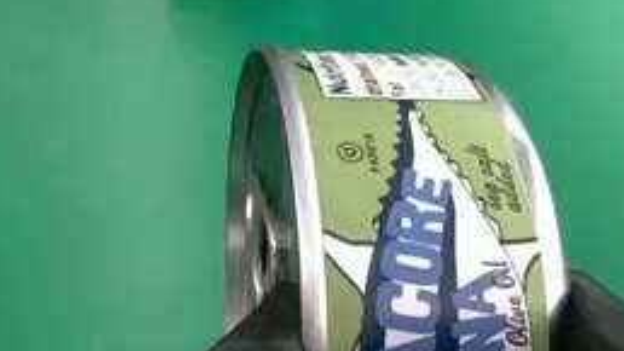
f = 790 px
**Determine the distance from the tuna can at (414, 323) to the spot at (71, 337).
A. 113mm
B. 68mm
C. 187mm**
C. 187mm

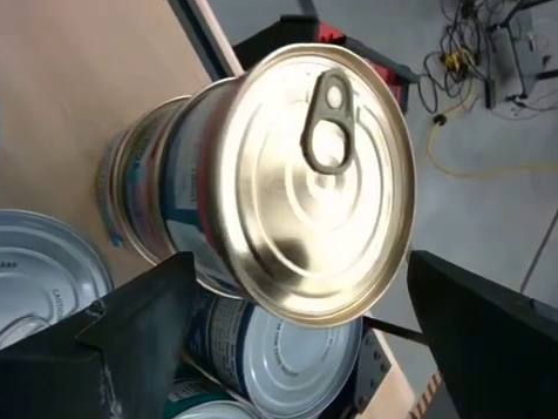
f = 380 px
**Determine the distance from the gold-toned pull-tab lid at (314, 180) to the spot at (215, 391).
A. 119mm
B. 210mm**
A. 119mm

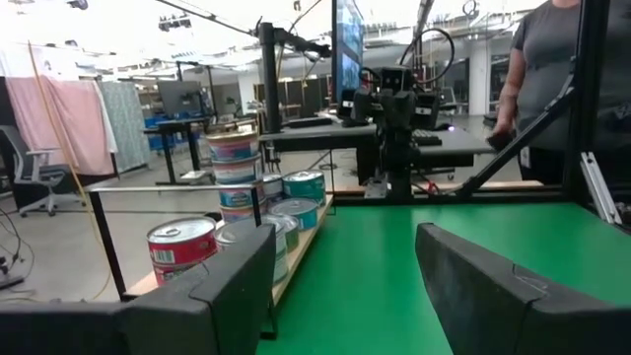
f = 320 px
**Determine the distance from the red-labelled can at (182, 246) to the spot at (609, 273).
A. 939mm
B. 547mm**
B. 547mm

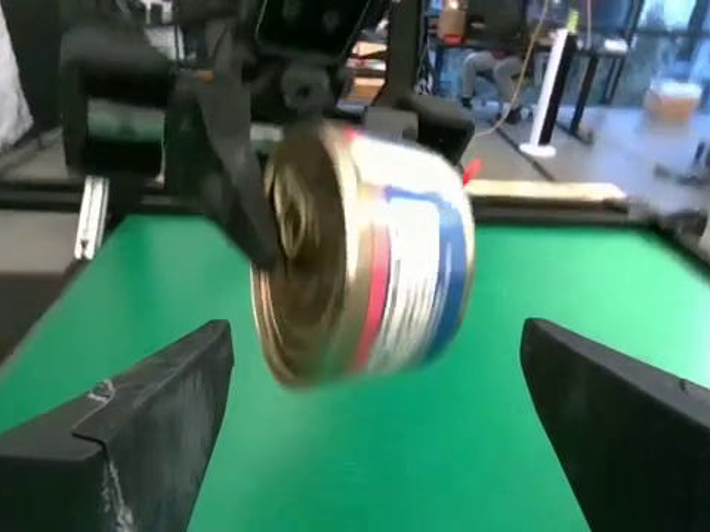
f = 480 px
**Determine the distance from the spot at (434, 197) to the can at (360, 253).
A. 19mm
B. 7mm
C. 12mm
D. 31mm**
D. 31mm

